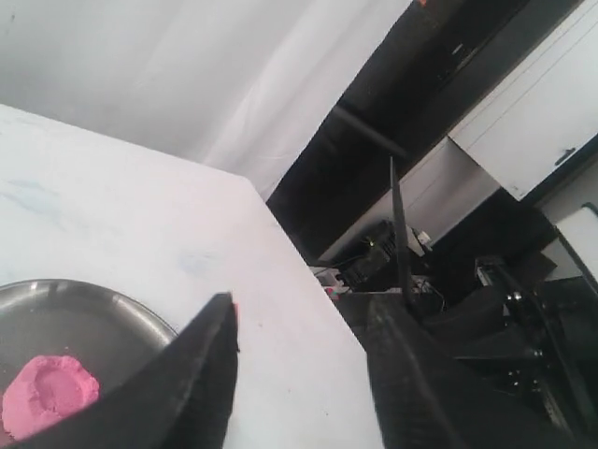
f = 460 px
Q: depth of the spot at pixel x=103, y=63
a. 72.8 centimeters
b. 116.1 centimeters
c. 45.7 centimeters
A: a
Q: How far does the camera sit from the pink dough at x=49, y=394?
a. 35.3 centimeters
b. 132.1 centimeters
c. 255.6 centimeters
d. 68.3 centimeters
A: a
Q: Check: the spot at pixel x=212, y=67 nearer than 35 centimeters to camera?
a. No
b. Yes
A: a
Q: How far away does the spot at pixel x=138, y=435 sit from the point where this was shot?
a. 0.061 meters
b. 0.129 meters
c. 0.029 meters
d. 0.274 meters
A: a
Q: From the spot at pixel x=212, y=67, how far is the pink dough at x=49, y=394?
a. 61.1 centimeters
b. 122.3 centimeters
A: a
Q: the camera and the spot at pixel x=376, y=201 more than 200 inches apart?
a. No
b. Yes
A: a
